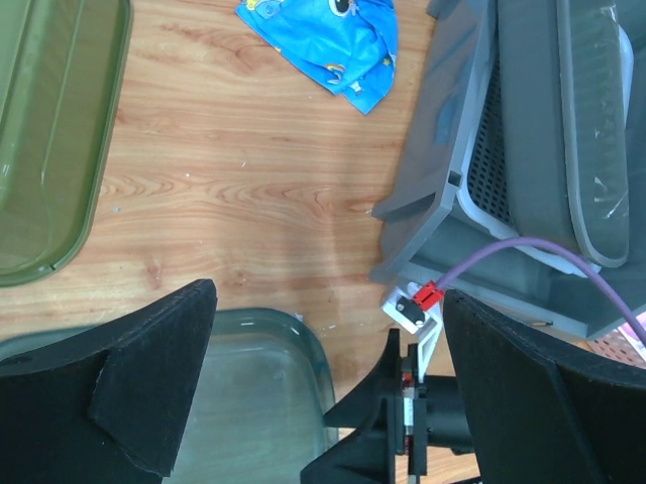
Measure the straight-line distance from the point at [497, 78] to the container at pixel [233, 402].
17.2 inches

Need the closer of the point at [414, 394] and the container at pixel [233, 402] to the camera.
the point at [414, 394]

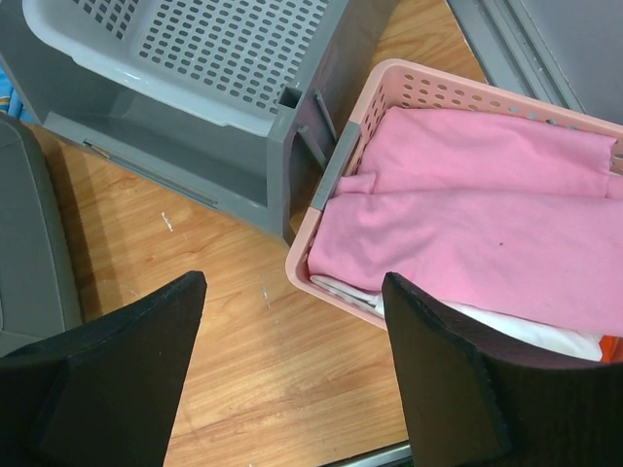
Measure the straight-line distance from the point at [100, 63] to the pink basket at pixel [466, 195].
12.5 inches

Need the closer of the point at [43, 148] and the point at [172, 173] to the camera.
the point at [172, 173]

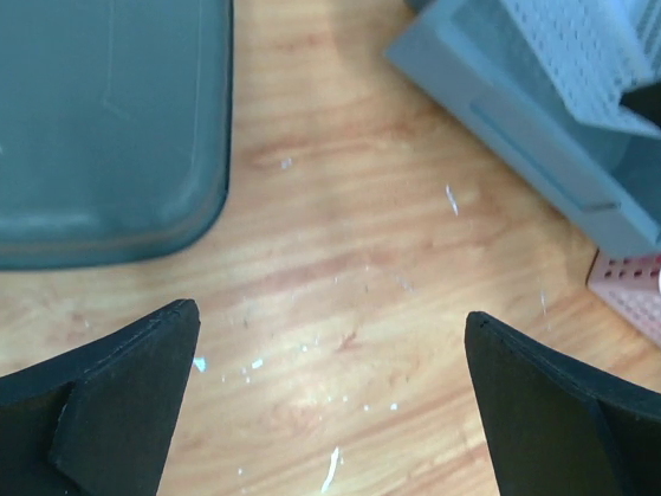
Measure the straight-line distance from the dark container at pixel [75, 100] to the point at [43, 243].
3.1 inches

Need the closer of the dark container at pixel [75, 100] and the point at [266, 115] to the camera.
the dark container at pixel [75, 100]

